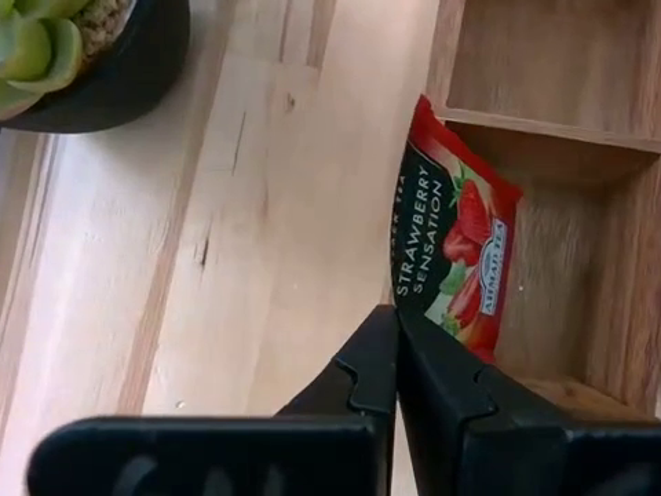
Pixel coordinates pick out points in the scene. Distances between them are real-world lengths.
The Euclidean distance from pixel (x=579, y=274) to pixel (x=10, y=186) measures twenty-four centimetres.
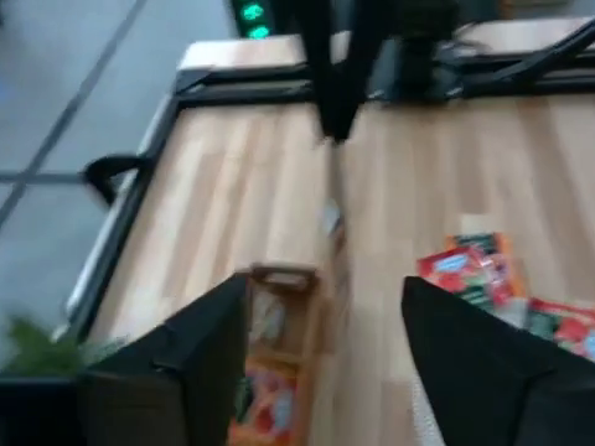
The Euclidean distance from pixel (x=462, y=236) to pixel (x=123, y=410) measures forty-five centimetres.
